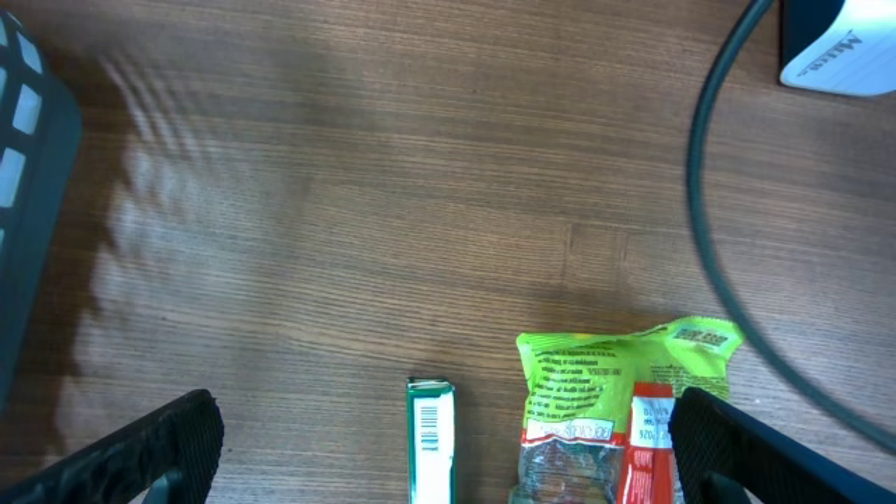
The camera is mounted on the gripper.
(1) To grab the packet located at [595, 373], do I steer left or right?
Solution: right
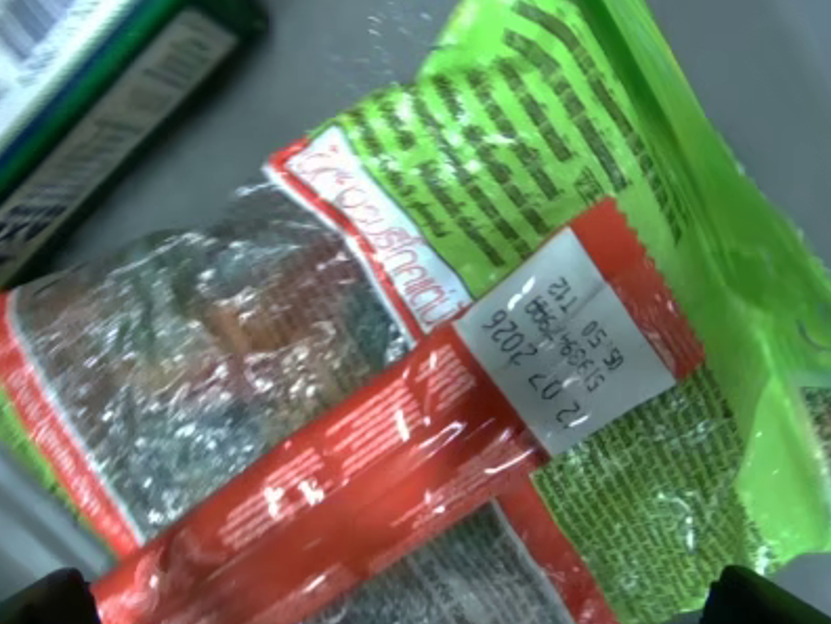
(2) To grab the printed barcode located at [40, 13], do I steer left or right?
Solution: left
